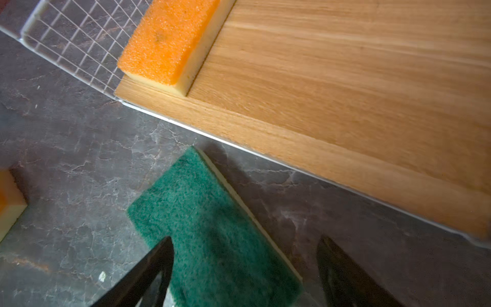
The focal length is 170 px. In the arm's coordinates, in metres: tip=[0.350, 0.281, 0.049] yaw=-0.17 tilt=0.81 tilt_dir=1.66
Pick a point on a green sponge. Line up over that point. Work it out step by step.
Green sponge: at (232, 269)
Spot straight below the gripper: (247, 242)
Error right in the picture ≈ -0.010 m
Error up in the picture ≈ -0.014 m
Picture right, in the arm's axes = (cos(yaw), sin(yaw)) = (cos(-0.17), sin(-0.17)) = (0.986, -0.169)
Picture up, in the arm's axes = (-sin(yaw), cos(yaw)) = (0.169, 0.986)
Move = error right × picture right + error up × picture up = -0.010 × (0.986, -0.169) + (-0.014) × (0.169, 0.986) = (-0.012, -0.012) m
Goal = tip + move = (0.350, 0.281) + (-0.012, -0.012) = (0.338, 0.269) m
Distance to move = √((-0.012)² + (-0.012)²) = 0.017 m
Lined up already (within 0.02 m)? 0.017 < 0.02, so yes
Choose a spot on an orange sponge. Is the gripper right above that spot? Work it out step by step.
Orange sponge: at (171, 42)
Spot straight below the gripper: (247, 242)
Error right in the picture ≈ -0.061 m
Error up in the picture ≈ 0.149 m
Picture right, in the arm's axes = (cos(yaw), sin(yaw)) = (cos(-0.17), sin(-0.17)) = (0.986, -0.169)
Picture up, in the arm's axes = (-sin(yaw), cos(yaw)) = (0.169, 0.986)
Move = error right × picture right + error up × picture up = -0.061 × (0.986, -0.169) + 0.149 × (0.169, 0.986) = (-0.035, 0.157) m
Goal = tip + move = (0.350, 0.281) + (-0.035, 0.157) = (0.315, 0.438) m
Distance to move = √((-0.035)² + 0.157²) = 0.161 m
Lined up (within 0.02 m)? 0.161 ≥ 0.02, so no
